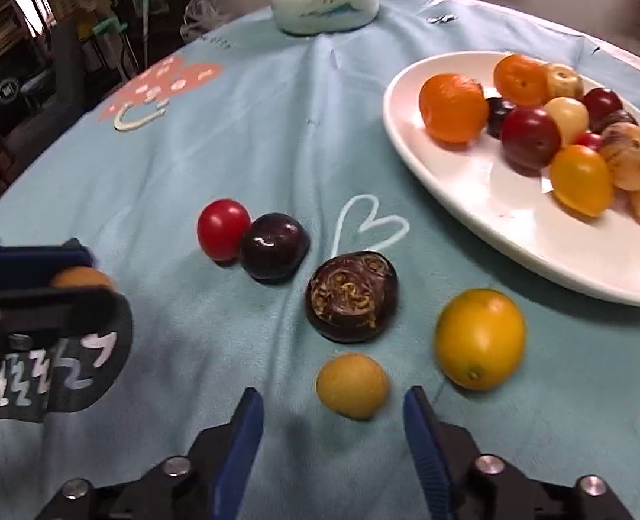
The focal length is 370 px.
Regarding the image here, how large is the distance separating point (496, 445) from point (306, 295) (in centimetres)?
10.4

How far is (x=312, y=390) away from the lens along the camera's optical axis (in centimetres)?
14.6

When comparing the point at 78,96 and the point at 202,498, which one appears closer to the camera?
the point at 202,498

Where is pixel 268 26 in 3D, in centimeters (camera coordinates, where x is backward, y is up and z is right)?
(-42.2, 32.3, -7.3)

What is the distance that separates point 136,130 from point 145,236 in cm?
15.2

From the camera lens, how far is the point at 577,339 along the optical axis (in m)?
0.14

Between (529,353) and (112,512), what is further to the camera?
(529,353)

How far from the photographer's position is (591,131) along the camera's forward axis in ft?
0.65

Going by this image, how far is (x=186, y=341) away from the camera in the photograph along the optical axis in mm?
167

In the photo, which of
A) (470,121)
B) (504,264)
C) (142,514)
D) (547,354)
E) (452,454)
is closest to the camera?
(142,514)

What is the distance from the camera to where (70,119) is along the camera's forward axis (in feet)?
4.85

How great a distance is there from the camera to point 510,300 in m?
0.13

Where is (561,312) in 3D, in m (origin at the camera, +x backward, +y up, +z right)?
(-0.146, -0.022, 0.116)

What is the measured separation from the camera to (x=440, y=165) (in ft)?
0.67

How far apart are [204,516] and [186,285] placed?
0.470 feet

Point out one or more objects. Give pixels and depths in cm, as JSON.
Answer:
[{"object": "small yellow fruit", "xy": [353, 386], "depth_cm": 12.8}]

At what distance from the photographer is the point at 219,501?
6.4 centimetres

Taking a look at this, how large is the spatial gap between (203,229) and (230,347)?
62mm
